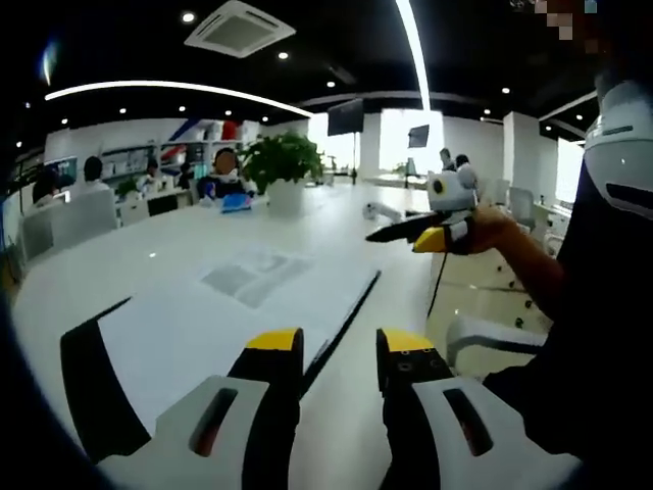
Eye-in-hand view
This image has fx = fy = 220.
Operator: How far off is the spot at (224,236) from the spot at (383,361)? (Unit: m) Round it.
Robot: 0.55
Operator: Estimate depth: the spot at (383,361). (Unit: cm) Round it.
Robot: 8
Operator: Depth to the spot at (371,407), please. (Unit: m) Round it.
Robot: 0.13
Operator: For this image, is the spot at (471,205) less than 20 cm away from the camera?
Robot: No.
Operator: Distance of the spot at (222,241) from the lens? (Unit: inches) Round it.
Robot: 19
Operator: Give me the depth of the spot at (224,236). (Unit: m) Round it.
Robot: 0.53
